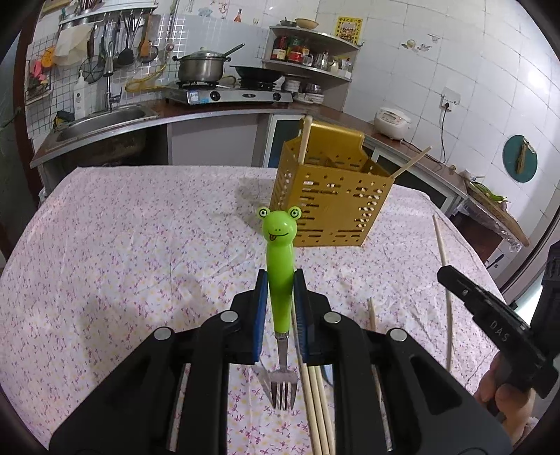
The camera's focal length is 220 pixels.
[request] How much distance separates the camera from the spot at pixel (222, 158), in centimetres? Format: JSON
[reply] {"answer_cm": 112.7}
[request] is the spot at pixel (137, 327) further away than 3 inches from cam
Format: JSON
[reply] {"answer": true}
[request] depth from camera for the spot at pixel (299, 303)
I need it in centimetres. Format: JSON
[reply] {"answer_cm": 9.1}
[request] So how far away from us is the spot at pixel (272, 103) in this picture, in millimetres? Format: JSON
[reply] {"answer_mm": 1172}
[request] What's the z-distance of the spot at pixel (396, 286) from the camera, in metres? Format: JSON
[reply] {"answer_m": 0.289}
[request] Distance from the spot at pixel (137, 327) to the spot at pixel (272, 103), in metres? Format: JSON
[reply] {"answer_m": 1.308}
